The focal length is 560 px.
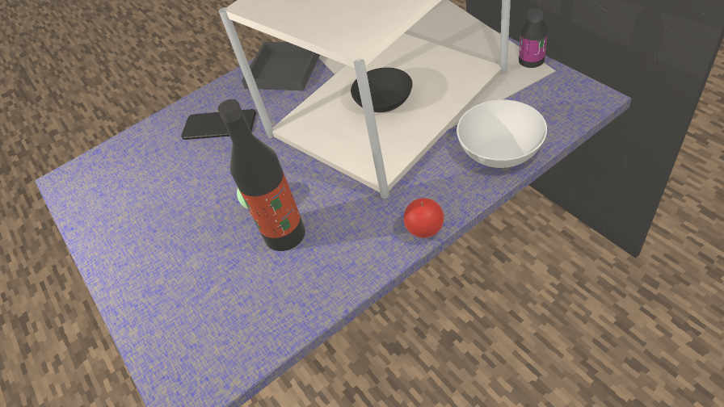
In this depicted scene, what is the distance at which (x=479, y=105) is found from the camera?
3.477 ft

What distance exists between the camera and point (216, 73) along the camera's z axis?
9.269 ft

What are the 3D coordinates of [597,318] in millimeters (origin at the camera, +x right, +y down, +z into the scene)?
(709, 346, 1683)

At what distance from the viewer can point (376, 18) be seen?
86.8 cm

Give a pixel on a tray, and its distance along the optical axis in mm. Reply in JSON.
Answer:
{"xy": [282, 66], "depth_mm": 1331}

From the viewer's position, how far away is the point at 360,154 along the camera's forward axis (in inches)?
42.63

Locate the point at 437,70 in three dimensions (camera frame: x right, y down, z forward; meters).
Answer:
(0.163, -0.287, 1.210)

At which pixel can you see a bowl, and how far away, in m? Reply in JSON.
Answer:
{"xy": [502, 132], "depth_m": 1.075}

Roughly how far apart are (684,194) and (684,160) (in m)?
0.16

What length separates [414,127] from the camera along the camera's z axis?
1107 millimetres

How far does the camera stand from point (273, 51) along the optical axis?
137.9cm

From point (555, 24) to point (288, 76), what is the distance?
747 mm

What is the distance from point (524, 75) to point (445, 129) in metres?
0.23

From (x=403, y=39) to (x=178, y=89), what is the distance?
1.80 meters

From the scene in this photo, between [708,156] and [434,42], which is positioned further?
[708,156]

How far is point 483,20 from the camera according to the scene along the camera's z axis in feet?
5.70

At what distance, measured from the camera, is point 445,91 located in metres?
1.16

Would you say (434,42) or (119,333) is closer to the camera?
(119,333)

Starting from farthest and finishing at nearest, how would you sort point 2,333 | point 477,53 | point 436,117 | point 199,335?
point 2,333, point 477,53, point 436,117, point 199,335

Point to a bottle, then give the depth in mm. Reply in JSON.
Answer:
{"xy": [533, 39], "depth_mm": 1137}
